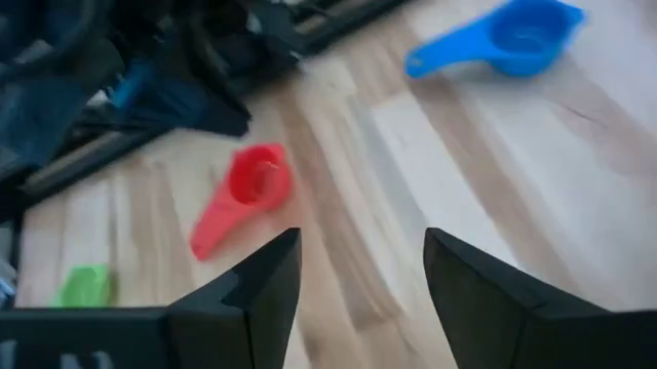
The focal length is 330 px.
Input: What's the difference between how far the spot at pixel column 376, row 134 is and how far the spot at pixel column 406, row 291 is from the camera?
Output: Approx. 6.1 centimetres
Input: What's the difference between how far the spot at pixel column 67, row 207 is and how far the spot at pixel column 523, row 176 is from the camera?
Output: Approx. 15.0 centimetres
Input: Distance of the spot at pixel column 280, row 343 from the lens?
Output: Approx. 8.4 centimetres
